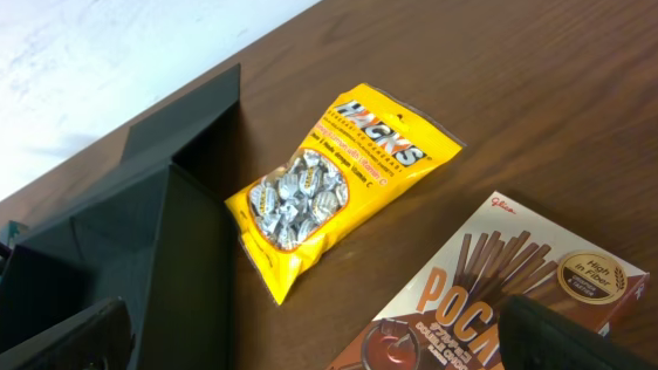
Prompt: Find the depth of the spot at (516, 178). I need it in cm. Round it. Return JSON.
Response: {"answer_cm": 24}

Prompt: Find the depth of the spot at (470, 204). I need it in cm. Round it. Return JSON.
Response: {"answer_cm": 25}

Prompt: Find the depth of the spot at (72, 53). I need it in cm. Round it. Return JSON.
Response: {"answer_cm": 50}

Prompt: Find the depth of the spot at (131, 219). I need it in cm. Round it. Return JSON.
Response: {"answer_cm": 33}

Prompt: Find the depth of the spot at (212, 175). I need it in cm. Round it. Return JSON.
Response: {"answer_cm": 39}

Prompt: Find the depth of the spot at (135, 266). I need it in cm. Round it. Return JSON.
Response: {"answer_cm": 36}

